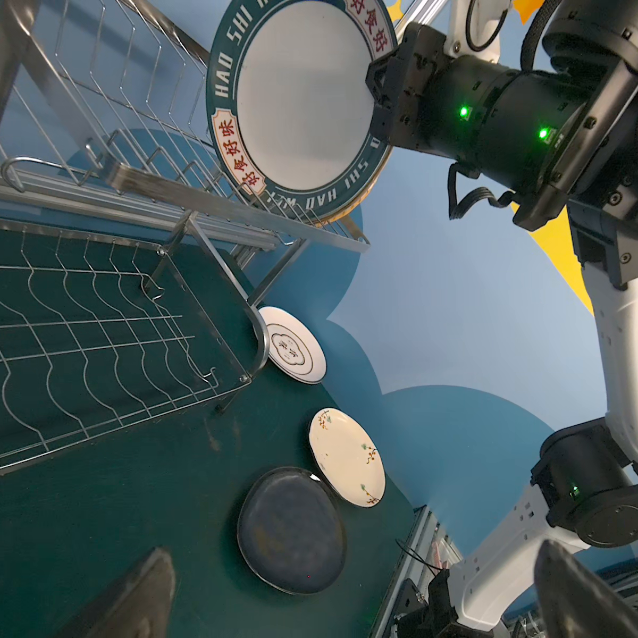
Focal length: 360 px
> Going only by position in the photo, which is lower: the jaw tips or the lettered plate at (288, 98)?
the jaw tips
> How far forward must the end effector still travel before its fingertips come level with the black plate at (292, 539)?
0.277 m
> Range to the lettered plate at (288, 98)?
0.353 m
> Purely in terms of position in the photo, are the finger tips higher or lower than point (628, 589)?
higher
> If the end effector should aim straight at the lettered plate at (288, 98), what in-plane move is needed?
0.059 m to the left, 0.142 m up
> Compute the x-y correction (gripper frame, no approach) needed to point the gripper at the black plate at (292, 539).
0.080 m to the left, 0.345 m down
